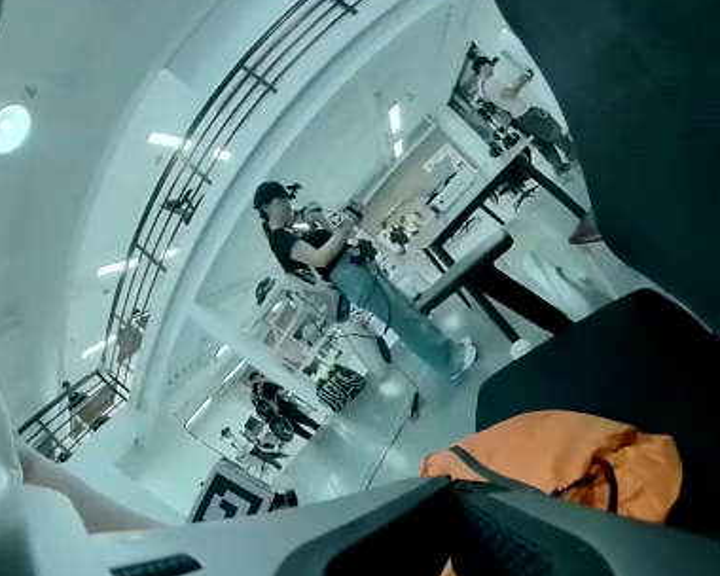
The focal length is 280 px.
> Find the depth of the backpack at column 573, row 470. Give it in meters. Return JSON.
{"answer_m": 0.196}
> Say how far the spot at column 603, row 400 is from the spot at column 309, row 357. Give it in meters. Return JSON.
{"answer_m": 3.848}
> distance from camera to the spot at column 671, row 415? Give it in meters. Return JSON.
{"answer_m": 0.189}
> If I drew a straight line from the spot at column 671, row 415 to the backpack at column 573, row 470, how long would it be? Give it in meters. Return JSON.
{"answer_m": 0.170}
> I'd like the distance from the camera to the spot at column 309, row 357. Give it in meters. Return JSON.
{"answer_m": 3.918}
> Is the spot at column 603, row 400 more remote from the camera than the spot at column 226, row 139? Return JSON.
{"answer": false}
